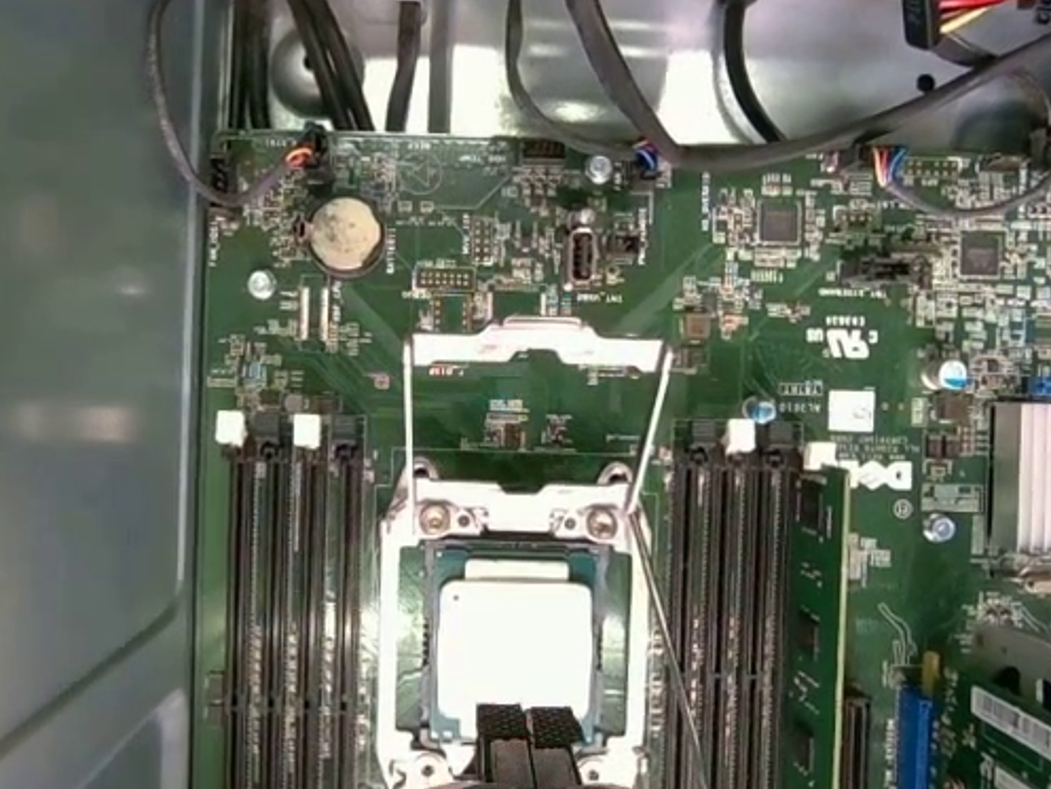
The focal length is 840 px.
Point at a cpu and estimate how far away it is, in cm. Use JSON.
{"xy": [517, 646], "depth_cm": 22.9}
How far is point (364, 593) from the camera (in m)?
0.236
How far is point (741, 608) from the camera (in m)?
0.234
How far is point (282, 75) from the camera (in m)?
0.253
